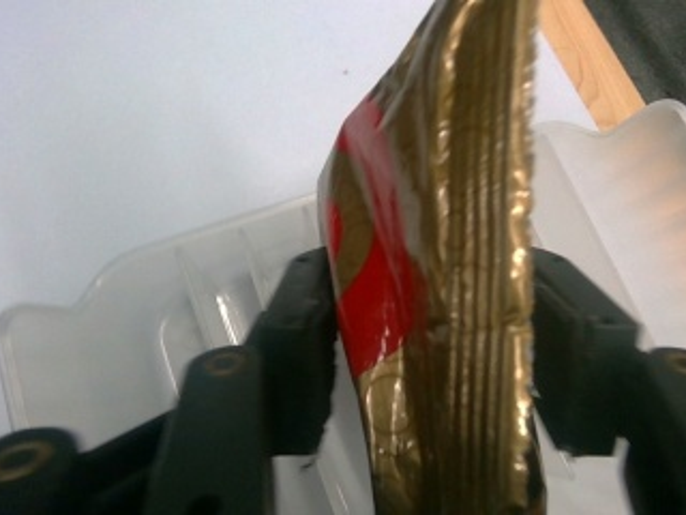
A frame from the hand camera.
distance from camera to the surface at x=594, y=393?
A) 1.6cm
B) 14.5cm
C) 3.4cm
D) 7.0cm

D

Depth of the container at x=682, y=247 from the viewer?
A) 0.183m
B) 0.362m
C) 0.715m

A

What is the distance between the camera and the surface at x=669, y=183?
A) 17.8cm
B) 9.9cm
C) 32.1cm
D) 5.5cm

A

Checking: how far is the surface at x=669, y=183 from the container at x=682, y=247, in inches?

1.1in

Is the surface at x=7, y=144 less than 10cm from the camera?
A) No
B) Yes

A

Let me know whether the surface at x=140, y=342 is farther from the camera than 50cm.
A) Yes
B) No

B

